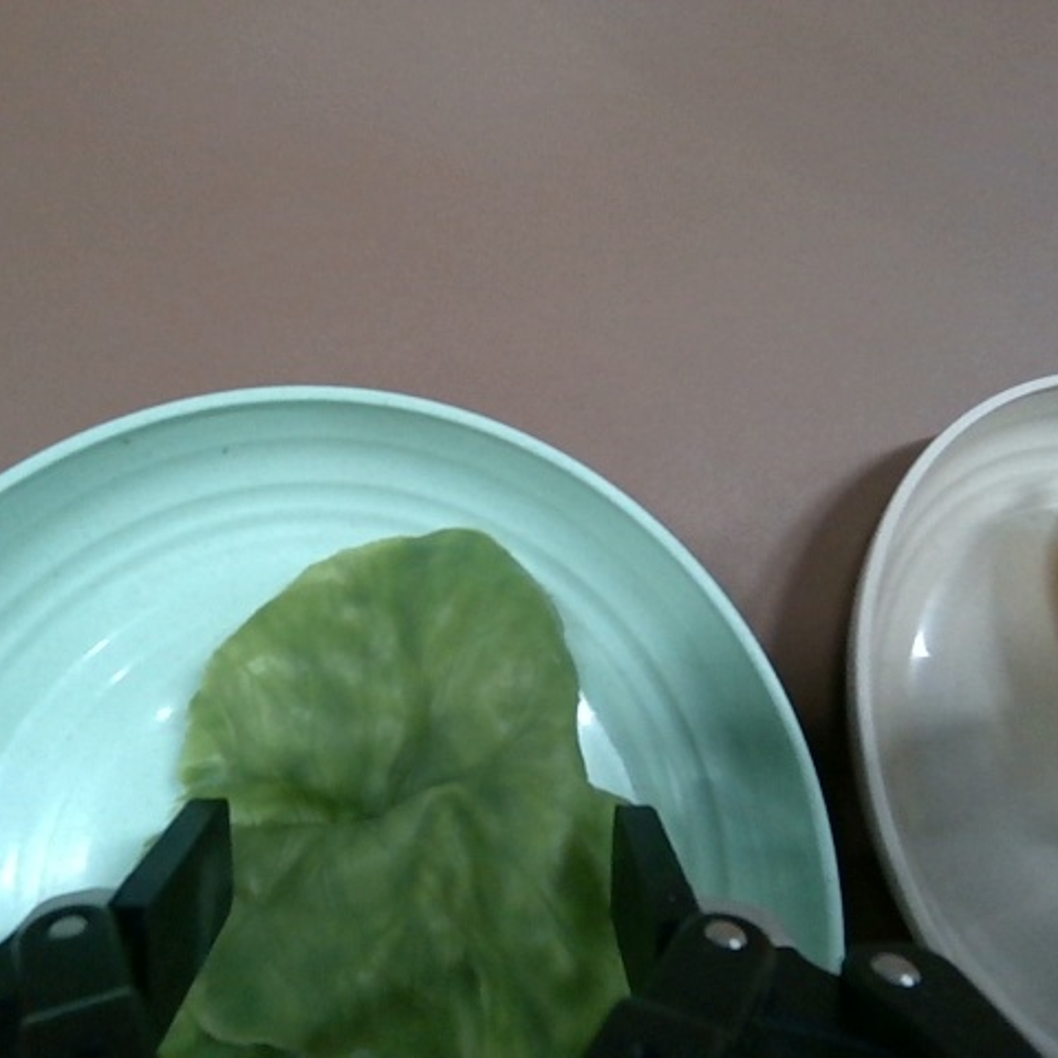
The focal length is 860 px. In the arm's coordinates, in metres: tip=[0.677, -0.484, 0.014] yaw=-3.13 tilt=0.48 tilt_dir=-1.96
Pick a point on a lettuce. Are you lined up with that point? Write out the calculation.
Lettuce: pixel (402, 770)
Spot straight below the gripper: (420, 861)
Error right in the image ~ -0.004 m
Error up in the image ~ 0.016 m
Image right, in the arm's axes = (cos(yaw), sin(yaw)) = (cos(-3.13), sin(-3.13)) = (-1.000, -0.012)
Image up, in the arm's axes = (-sin(yaw), cos(yaw)) = (0.012, -1.000)
Move = error right * image right + error up * image up = -0.004 * (-1.000, -0.012) + 0.016 * (0.012, -1.000) = (0.004, -0.016) m
New position = tip + move = (0.677, -0.484) + (0.004, -0.016) = (0.681, -0.500) m
Length of the move = sqrt(0.004**2 + (-0.016)**2) = 0.016 m
Lined up (within 0.02 m)? 0.016 < 0.02, so yes
